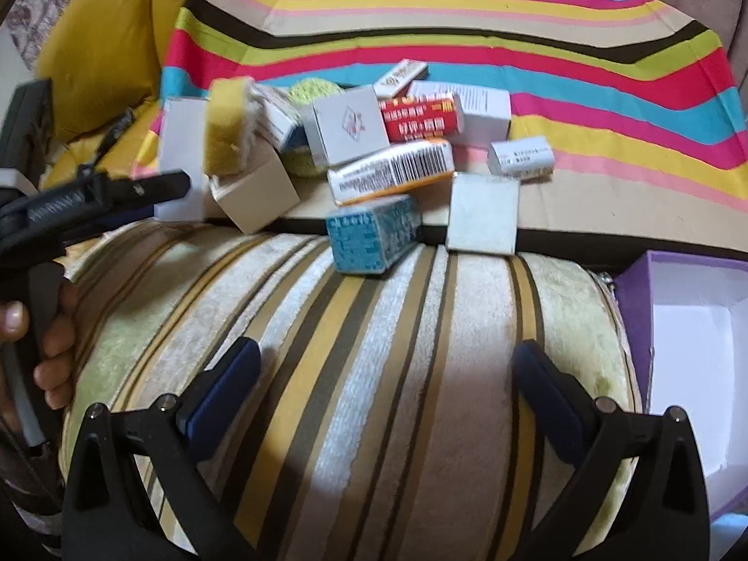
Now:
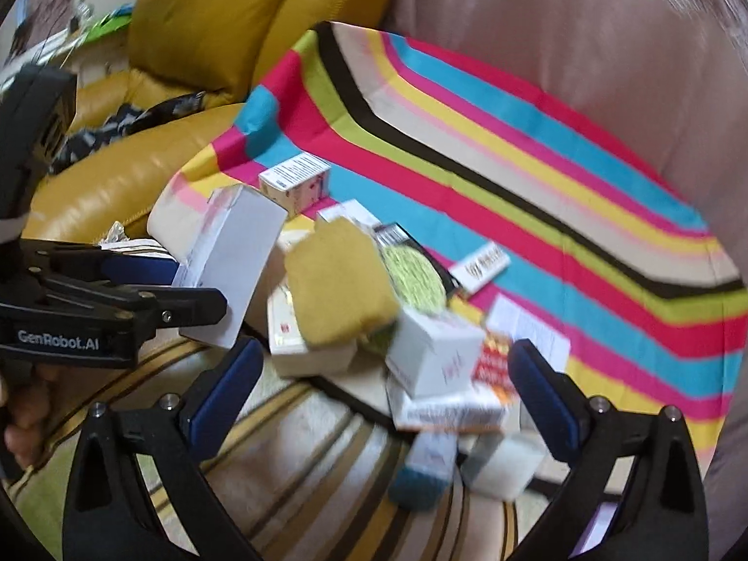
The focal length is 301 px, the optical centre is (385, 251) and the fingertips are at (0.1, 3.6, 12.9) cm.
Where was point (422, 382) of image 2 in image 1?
[330, 146]
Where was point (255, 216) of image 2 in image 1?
[184, 114]
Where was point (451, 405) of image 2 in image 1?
[377, 161]
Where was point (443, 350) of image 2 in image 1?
[328, 106]
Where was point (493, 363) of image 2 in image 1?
[406, 115]
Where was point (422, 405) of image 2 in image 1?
[347, 172]
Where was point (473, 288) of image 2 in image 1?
[393, 93]
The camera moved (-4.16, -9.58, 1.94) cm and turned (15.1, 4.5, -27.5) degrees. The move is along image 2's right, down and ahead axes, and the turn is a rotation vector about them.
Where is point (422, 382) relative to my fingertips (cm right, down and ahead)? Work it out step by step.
Match in image 1: (330, 146)
Lens distortion: too large to triangulate
Estimated depth ≈ 14.6 cm
Right of the camera ≈ 1.9 cm
Down from the camera ≈ 6.8 cm
From the fingertips = (right, down, depth) - fingertips = (1.9, 6.8, 14.6) - (0.1, 3.6, 12.9) = (1.8, 3.2, 1.7) cm
Between the fingers? no
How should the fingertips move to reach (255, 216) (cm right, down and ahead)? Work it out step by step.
Match in image 1: (184, 114)
Lens distortion: too large to triangulate
Estimated depth ≈ 14.9 cm
Right of the camera ≈ -6.9 cm
Down from the camera ≈ -1.9 cm
From the fingertips = (right, down, depth) - fingertips = (-6.9, -1.9, 14.9) - (0.1, 3.6, 12.9) = (-7.0, -5.5, 2.0) cm
Between the fingers? no
